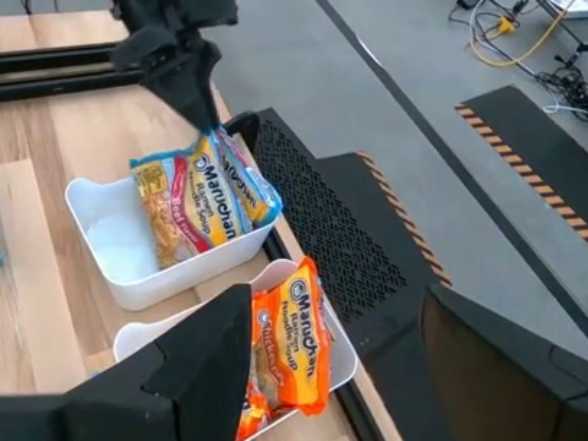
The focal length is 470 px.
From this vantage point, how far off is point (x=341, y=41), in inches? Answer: 91.2 in.
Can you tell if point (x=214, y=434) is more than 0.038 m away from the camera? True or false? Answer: true
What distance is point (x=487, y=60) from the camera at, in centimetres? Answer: Its depth is about 253.5 cm.
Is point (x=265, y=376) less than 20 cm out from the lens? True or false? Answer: false
